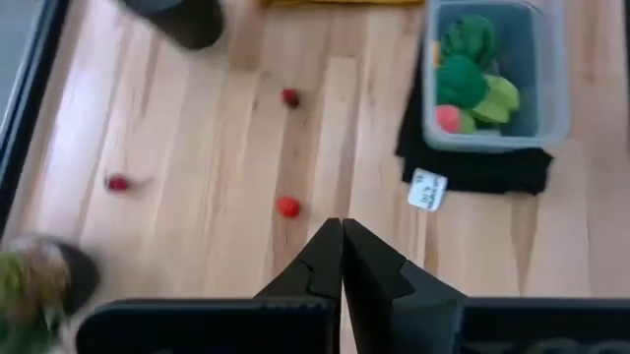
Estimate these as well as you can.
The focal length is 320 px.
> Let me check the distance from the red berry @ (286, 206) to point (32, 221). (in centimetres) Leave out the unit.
31.1
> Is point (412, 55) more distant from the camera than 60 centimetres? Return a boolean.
False
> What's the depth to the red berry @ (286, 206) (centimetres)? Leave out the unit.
35.4
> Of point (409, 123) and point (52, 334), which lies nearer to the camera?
point (52, 334)
